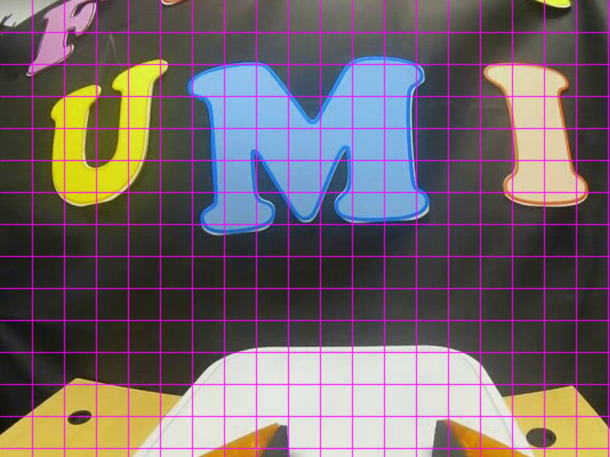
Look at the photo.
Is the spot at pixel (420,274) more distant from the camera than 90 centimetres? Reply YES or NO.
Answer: NO
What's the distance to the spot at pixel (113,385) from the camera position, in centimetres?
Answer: The depth is 66.7 centimetres.
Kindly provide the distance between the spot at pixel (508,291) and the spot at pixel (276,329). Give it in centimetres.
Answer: Just about 36.7 centimetres.
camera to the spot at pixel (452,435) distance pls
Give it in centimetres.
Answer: I'd estimate 11.2 centimetres.
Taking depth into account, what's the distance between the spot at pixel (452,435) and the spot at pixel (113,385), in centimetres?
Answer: Approximately 83.8 centimetres.
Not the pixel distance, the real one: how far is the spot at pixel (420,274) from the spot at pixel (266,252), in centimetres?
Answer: Approximately 22.2 centimetres.
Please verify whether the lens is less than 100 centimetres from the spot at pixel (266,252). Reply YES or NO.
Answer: YES
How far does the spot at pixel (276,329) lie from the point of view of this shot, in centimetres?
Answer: Maybe 50.2 centimetres.
